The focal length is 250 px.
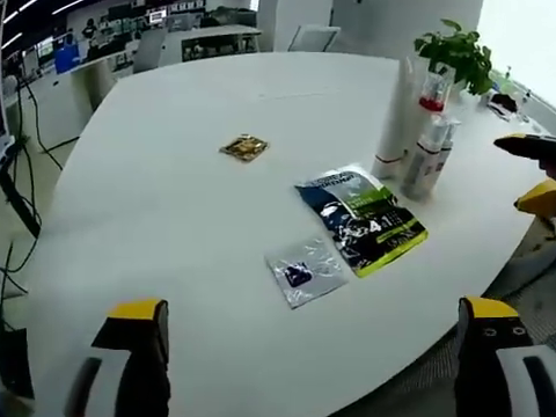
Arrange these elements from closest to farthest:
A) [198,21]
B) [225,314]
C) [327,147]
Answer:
[225,314], [327,147], [198,21]

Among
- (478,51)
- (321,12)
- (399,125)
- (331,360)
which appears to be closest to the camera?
(331,360)

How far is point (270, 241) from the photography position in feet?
0.882

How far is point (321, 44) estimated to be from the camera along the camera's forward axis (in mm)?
1243

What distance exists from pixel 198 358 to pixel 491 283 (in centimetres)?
34.2

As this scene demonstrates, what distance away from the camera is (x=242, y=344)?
0.623 ft

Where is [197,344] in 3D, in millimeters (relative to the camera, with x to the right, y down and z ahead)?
(-75, 121, 187)

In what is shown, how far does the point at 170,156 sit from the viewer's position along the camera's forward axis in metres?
0.379

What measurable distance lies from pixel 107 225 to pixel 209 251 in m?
0.160

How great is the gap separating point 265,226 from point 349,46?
363.6 cm

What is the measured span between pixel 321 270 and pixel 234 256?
9.2 cm

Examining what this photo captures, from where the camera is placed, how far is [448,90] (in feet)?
0.840

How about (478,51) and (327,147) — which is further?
(478,51)

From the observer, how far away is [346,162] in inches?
14.72

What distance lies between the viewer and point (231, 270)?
242mm

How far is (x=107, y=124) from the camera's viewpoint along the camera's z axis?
482 mm

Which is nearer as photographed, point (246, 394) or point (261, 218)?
point (246, 394)

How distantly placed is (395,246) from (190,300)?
0.230 meters

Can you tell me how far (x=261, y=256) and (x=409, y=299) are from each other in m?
0.162

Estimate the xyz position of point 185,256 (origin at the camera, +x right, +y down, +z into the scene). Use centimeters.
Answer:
(-10.1, 5.3, 25.2)

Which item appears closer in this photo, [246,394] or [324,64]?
[246,394]

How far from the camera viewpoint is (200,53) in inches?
116.52

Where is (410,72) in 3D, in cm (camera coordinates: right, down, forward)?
(15.5, -16.3, 22.8)
